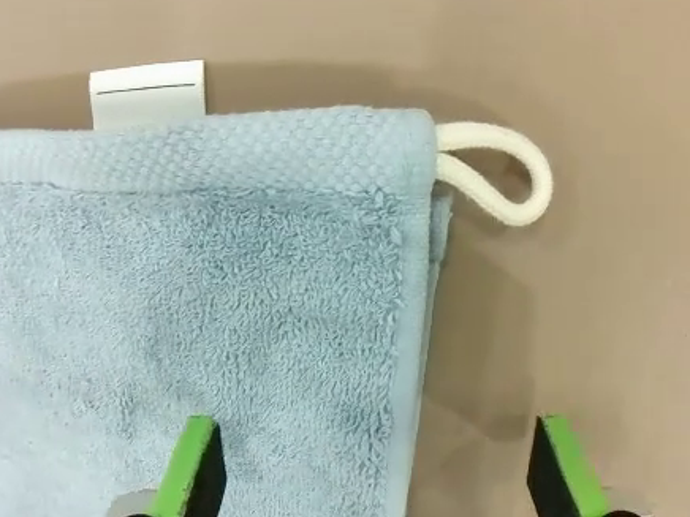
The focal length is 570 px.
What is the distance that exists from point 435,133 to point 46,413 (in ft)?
0.471

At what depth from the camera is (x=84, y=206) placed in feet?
0.446

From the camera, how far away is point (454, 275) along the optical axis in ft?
0.460

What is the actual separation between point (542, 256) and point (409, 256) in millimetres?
35

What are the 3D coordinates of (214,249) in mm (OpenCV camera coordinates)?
(-31, -2, 136)

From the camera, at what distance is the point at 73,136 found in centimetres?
12.7

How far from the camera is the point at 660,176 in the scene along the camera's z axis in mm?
126

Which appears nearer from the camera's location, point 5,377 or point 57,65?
point 57,65

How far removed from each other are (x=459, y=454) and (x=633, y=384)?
5.5 centimetres

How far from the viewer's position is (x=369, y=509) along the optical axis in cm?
15.9

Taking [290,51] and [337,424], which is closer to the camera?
[290,51]

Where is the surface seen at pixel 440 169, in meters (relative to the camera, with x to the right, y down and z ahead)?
(0.020, -0.019, 0.121)

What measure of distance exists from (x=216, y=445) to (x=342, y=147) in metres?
0.071

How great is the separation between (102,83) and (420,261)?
0.089 m

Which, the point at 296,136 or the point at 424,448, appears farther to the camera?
the point at 424,448

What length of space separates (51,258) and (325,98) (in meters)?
0.084

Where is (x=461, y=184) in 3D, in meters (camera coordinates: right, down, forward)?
(0.025, -0.016, 0.122)

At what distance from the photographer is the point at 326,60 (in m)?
0.125

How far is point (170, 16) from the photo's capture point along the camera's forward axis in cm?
12.4

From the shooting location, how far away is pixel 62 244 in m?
0.141

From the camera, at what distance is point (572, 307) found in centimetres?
14.0
